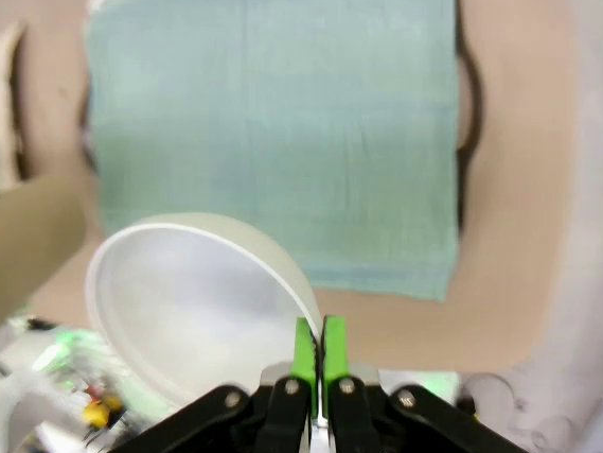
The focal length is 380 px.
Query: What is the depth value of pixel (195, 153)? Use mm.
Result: 395 millimeters.
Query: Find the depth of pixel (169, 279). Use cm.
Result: 17.8 centimeters.
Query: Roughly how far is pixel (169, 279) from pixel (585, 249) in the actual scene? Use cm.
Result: 151.2 centimeters.
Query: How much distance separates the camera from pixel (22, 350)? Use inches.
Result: 27.4 inches.
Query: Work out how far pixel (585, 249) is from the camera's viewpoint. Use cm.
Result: 117.5 centimeters.
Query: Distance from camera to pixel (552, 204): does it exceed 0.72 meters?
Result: Nope.
